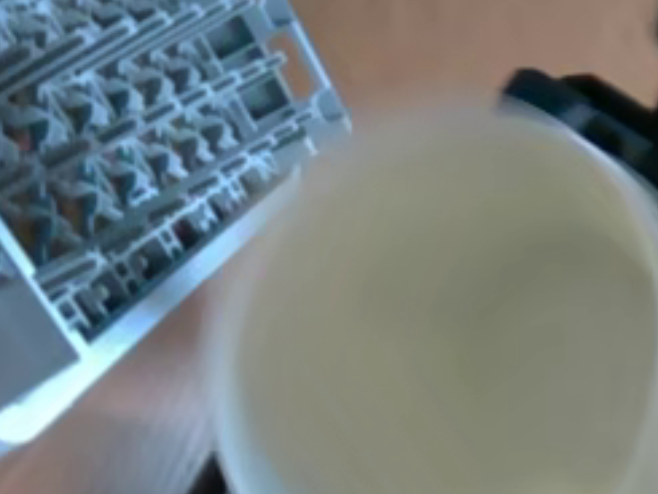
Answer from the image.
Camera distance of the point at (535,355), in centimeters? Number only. 15.5
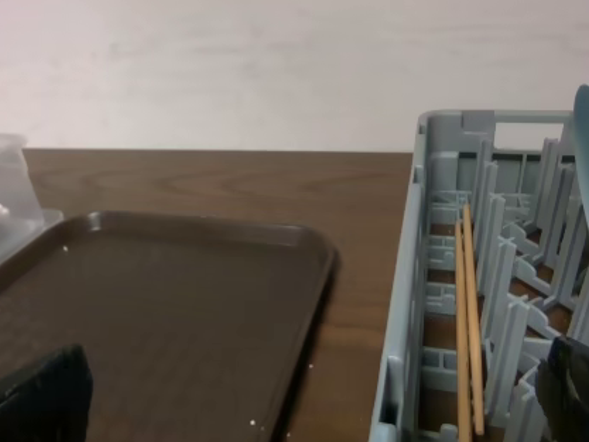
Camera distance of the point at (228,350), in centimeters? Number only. 32.8
